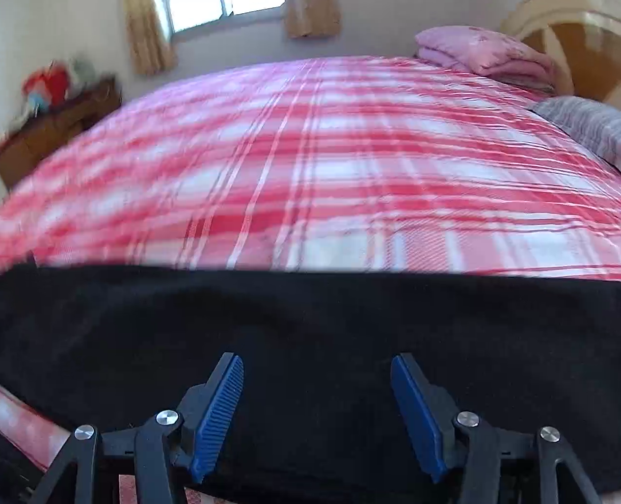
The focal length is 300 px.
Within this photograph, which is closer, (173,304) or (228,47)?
(173,304)

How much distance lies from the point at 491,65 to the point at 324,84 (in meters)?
0.495

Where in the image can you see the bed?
[336,162]

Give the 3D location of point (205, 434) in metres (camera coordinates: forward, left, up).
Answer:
(0.071, 0.030, -0.051)

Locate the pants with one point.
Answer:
[311,349]

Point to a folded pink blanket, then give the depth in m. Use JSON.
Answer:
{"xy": [483, 54], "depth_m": 0.632}

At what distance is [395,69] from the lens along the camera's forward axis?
791 millimetres

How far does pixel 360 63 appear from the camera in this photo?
35.74 inches

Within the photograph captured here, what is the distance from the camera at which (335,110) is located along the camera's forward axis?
1.561 feet

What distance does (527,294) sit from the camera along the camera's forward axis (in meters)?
0.163

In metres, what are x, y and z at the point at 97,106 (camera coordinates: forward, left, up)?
(1.808, 1.721, 1.226)

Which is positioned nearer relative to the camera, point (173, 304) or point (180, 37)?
point (173, 304)

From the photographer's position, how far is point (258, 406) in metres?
0.135

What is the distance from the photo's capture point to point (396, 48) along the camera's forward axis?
5.265ft

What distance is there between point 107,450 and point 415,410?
0.095 metres

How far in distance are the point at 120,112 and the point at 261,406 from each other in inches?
47.13

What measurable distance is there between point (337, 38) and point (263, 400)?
2.102 metres

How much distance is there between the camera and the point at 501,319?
153mm

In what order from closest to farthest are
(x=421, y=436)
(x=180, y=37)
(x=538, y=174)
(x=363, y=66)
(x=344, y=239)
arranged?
(x=421, y=436), (x=344, y=239), (x=538, y=174), (x=363, y=66), (x=180, y=37)

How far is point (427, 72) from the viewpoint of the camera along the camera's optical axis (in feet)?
2.463
